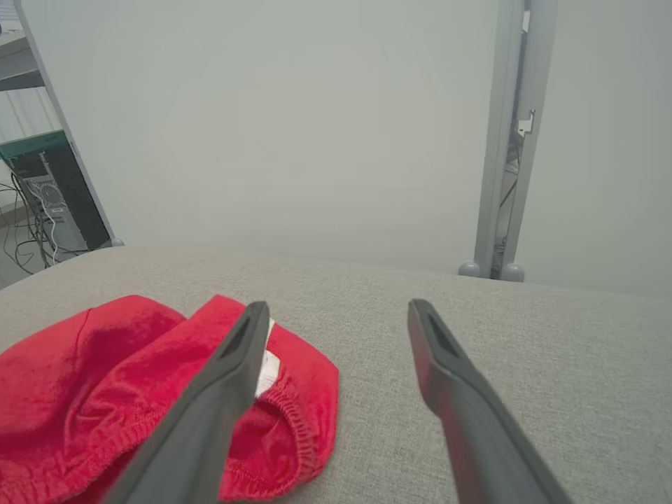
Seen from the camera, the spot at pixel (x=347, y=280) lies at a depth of 0.387m.
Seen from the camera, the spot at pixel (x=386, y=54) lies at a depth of 0.565m.
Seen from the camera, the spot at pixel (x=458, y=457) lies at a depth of 0.067m.
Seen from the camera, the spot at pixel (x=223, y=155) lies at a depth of 0.730m.
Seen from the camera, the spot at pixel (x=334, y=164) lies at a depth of 0.658m.
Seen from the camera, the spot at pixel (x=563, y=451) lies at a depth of 0.180m.
